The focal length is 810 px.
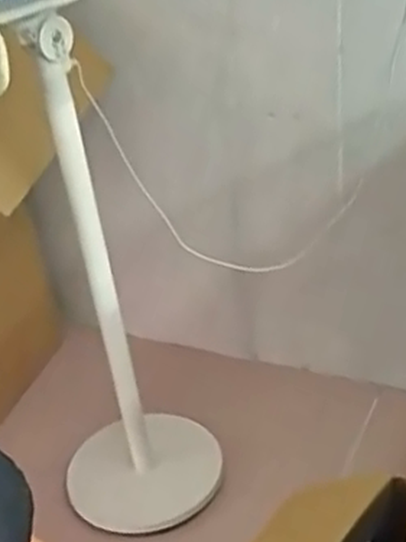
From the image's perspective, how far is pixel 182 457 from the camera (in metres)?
1.50

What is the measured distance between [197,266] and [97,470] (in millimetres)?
457

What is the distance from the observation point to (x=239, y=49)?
1.44 meters

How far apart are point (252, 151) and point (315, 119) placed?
0.488 feet

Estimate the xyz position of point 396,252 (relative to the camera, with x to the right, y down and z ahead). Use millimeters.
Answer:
(342, -33, 1424)

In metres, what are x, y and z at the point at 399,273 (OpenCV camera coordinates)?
(0.355, 0.006, 1.449)

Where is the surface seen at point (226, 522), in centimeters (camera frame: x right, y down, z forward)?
(4.1, 44.6, 139.7)

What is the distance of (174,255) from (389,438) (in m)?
0.65

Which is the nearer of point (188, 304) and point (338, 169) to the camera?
point (338, 169)

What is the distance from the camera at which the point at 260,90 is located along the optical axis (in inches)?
56.91

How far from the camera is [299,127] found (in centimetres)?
142.8

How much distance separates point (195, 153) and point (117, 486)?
0.64 metres

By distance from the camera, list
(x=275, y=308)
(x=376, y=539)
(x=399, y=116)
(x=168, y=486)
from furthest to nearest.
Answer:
1. (x=275, y=308)
2. (x=168, y=486)
3. (x=399, y=116)
4. (x=376, y=539)

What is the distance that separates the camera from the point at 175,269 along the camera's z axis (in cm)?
168.2

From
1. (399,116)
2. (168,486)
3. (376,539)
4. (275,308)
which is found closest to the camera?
(376,539)

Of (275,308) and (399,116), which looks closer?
(399,116)

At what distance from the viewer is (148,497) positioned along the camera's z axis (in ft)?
4.78

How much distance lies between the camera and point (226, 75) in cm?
146.9

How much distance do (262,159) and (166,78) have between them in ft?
0.75

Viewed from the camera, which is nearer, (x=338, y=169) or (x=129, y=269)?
(x=338, y=169)

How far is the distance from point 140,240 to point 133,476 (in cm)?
48.4

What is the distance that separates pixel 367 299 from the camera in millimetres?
1518

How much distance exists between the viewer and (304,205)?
1.50 meters
